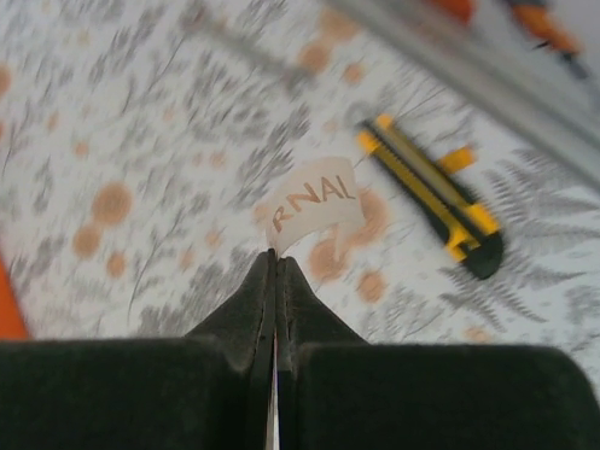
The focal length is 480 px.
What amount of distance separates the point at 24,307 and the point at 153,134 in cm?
19.7

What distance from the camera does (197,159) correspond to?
0.411 metres

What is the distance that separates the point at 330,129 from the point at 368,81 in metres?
0.051

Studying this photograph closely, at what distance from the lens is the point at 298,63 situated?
40.4 cm

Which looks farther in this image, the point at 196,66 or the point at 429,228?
the point at 196,66

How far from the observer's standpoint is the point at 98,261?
41.7 cm

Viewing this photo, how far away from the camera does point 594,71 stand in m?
0.346

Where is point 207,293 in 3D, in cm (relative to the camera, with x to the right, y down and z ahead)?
(-7.7, 5.6, 39.0)

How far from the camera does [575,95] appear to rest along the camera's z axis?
0.380m

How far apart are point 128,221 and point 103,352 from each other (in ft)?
1.333

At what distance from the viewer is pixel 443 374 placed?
0.034 metres

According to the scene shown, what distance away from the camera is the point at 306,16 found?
16.13 inches

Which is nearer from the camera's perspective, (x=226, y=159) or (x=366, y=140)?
(x=366, y=140)

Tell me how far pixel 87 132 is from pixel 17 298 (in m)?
0.167

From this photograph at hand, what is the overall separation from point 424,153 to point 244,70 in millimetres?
175

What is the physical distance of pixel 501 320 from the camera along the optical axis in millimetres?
341

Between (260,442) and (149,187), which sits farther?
(149,187)

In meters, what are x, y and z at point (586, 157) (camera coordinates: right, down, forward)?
(0.215, -0.051, 0.359)

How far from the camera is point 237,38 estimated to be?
0.421 m

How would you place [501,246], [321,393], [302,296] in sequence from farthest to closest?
[501,246] → [302,296] → [321,393]

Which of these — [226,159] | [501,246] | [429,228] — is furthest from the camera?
[226,159]

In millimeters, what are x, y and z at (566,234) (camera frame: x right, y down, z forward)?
(188, 7, 340)

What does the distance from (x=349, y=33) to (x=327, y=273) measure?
204 mm
